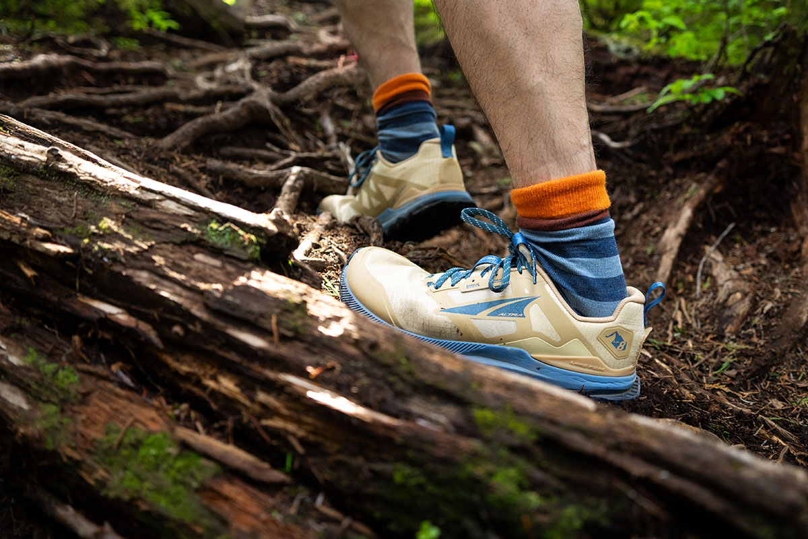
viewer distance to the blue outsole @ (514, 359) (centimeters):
51.5
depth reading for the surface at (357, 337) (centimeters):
37.5
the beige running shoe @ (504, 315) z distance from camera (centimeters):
51.2
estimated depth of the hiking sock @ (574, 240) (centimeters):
48.3
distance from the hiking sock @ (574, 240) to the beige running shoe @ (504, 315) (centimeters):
9.3
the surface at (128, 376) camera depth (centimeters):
40.0
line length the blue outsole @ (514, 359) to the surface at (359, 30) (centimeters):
49.3
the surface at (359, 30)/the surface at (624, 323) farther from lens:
surface at (359, 30)
